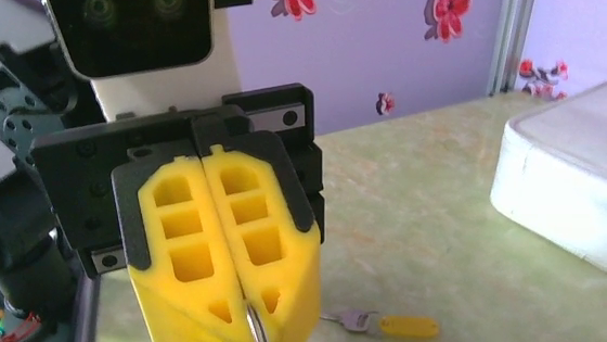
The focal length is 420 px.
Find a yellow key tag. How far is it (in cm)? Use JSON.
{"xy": [394, 325], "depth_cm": 36.0}
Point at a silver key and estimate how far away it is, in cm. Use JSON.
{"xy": [354, 319], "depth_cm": 37.2}
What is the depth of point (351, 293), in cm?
40.0
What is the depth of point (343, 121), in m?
0.78
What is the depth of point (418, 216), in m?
0.48
